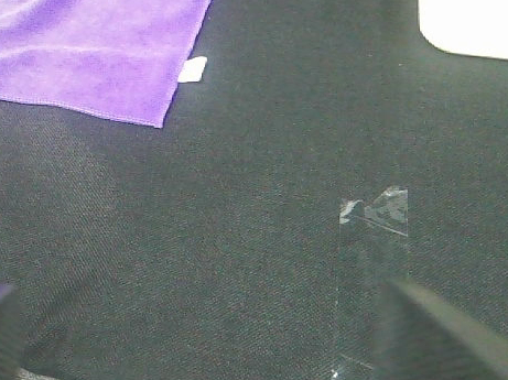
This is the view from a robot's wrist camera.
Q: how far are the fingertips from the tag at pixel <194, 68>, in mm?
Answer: About 345 mm from the tag at pixel <194, 68>.
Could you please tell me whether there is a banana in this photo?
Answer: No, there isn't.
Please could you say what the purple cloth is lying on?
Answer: A dark fabric surface
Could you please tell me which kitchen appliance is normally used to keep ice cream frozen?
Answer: A freezer
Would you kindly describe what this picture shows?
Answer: A purple cloth with a small white tag, a strip of clear tape and the corner of a white object are seen on a dark fabric surface, with blurry dark gripper fingers at the bottom edge.
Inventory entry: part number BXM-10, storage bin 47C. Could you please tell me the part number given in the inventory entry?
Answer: The part number is BXM-10.
